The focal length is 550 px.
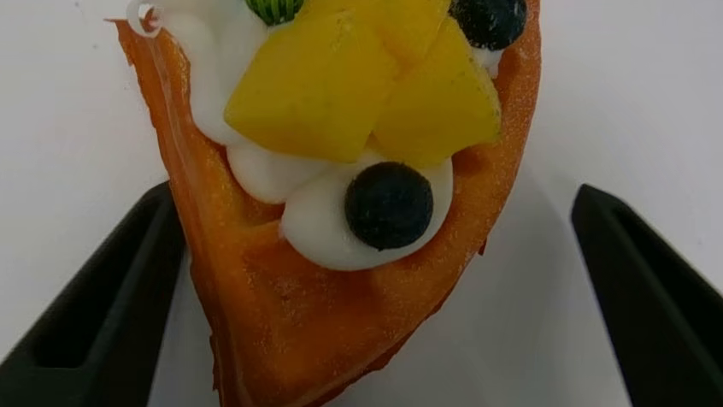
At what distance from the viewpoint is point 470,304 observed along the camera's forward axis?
0.146 meters

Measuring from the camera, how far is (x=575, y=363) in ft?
0.481

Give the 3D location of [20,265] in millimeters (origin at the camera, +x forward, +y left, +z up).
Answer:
(126, 82, -15)

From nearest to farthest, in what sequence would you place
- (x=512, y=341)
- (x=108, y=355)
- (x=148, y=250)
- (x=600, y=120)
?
(x=108, y=355) < (x=148, y=250) < (x=512, y=341) < (x=600, y=120)

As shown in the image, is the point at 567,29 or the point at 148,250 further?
the point at 567,29

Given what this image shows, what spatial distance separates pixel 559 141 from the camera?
0.167 metres

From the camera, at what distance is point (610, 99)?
0.574 ft

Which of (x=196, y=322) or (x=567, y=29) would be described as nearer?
(x=196, y=322)

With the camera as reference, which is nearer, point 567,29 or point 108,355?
point 108,355

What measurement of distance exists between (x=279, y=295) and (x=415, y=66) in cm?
4.6

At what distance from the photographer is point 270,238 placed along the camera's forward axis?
97mm

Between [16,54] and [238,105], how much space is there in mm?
91

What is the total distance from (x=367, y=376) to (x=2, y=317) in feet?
0.287

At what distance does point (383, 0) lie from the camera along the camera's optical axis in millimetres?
91

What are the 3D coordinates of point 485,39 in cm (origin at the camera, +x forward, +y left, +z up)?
(10.2, -2.2, 2.9)

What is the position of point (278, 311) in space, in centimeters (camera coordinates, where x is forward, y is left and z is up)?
(9.8, 1.5, -1.9)

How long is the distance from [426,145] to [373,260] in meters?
0.022

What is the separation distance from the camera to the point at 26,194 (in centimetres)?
13.2

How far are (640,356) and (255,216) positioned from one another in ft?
0.246

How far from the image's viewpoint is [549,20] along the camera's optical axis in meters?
0.180

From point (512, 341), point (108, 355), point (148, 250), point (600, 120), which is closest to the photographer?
point (108, 355)

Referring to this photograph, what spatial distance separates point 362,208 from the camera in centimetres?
8.7

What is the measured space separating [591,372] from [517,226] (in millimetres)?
43
